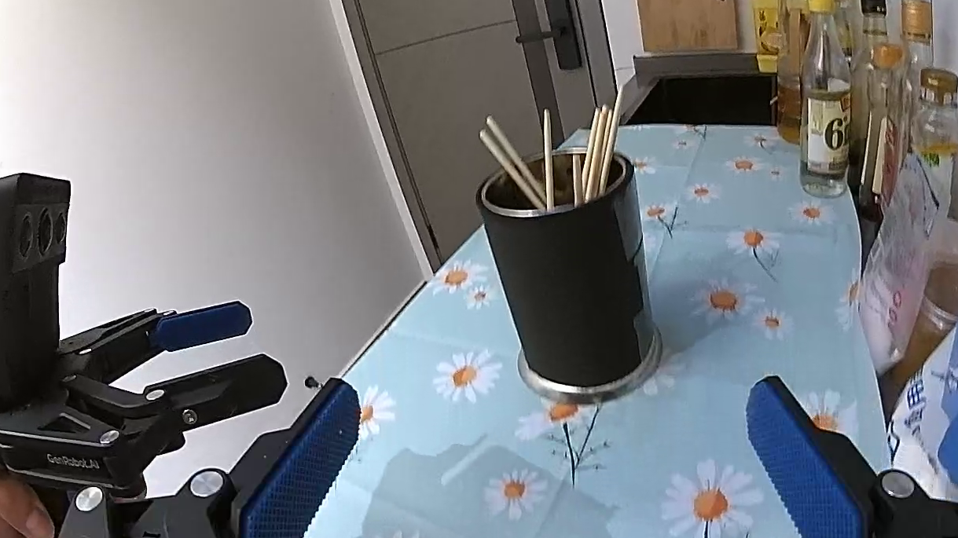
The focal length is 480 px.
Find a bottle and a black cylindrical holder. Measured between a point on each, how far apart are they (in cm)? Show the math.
Bottle: pixel (824, 82), depth: about 46.7 cm
Black cylindrical holder: pixel (570, 266), depth: about 29.6 cm
Gap across the image: about 36.3 cm
Depth gap = 46.7 - 29.6 = 17.1 cm
Total distance = sqrt(gap across the image^2 + depth gap^2) = sqrt(36.3^2 + 17.1^2) = 40.1 cm
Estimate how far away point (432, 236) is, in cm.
196.7
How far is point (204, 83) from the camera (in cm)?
109.3
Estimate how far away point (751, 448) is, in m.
0.28
